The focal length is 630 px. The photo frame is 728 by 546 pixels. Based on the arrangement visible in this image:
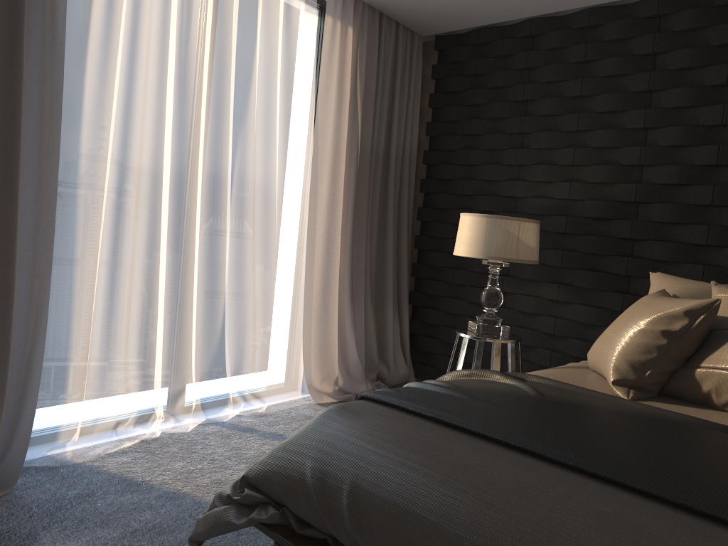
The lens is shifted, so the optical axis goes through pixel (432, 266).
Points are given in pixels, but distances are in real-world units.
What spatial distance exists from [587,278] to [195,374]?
85.9 inches

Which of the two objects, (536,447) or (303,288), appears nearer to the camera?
(536,447)

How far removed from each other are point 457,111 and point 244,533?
296 centimetres

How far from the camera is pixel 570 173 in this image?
367cm

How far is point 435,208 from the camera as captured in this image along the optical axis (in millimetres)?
4352

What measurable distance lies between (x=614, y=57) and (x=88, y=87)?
2.62 metres

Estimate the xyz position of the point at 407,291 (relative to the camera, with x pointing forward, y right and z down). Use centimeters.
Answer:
(438, -18, 18)

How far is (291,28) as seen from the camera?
11.3ft

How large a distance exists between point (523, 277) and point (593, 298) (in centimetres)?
47

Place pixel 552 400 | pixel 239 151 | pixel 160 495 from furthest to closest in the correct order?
1. pixel 239 151
2. pixel 160 495
3. pixel 552 400

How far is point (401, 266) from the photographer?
14.4 feet

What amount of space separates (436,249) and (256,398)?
1.57 metres

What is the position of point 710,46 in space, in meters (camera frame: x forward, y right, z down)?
(3.14, 1.40, -1.11)

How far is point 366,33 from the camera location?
3.91m

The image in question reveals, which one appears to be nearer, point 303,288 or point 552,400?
point 552,400

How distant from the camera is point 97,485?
244 cm

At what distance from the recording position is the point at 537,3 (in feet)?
11.9

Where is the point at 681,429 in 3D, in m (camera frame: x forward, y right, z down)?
(1.74, 0.69, 0.45)

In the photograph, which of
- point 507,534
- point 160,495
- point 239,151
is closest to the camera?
point 507,534

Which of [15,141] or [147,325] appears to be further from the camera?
[147,325]

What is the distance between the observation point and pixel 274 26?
3.34 meters

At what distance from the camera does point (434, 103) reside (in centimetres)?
436

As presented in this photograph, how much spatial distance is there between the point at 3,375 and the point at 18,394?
0.53 ft
